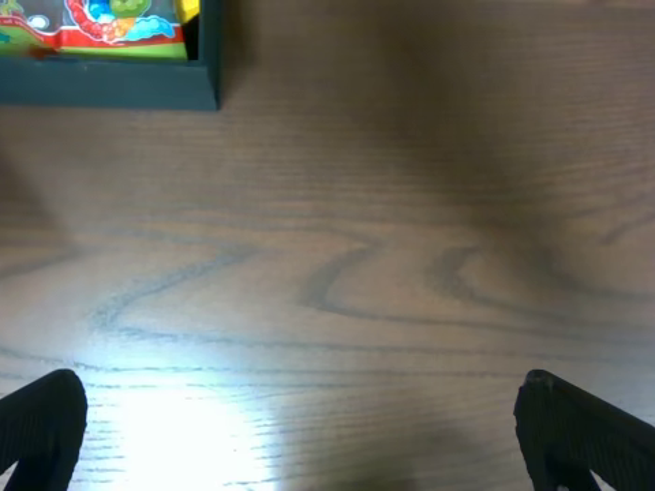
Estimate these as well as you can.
(1) Say how much deeper the spot at pixel (330,233) sits than the spot at pixel (26,86). I need it in mm. Roughly is fine. Leave out the unit.
Solution: 76
(2) Work out how far the spot at pixel (330,456) is from the camera's viewpoint. I need it in mm. Roughly is fine. Leave out the unit.
Solution: 309
(3) is the spot at pixel (74,37) further away than 100 mm from cam
Solution: Yes.
